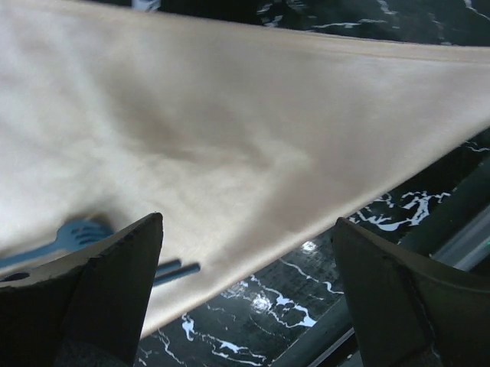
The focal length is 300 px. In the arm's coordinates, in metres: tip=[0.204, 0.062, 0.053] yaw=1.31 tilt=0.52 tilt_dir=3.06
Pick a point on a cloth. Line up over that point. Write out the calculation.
Cloth: pixel (256, 134)
Where the gripper would land: (252, 192)
Error right in the image ≈ 0.003 m
Error up in the image ≈ 0.037 m
Image right, in the arm's axes = (cos(yaw), sin(yaw)) = (cos(1.31), sin(1.31)) = (0.258, 0.966)
Image up, in the arm's axes = (-sin(yaw), cos(yaw)) = (-0.966, 0.258)
Move = error right · image right + error up · image up = 0.003 · (0.258, 0.966) + 0.037 · (-0.966, 0.258) = (-0.035, 0.012) m
New position = tip + move = (0.204, 0.062) + (-0.035, 0.012) = (0.169, 0.074) m
Distance to move = √((-0.035)² + 0.012²) = 0.037 m
Lined up before the move (within 0.02 m)? 0.037 ≥ 0.02, so no
